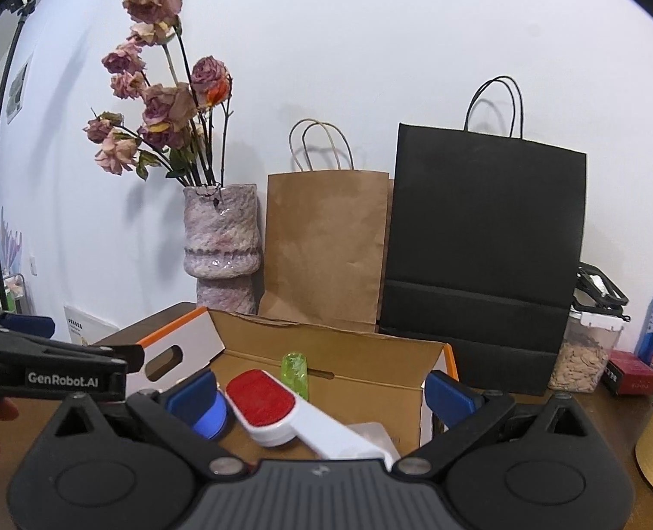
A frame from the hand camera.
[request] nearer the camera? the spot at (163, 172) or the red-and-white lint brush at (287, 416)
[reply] The red-and-white lint brush at (287, 416)
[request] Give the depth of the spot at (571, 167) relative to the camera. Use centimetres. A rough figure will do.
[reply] 29 centimeters
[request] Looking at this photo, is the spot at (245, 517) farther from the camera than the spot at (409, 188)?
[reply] No
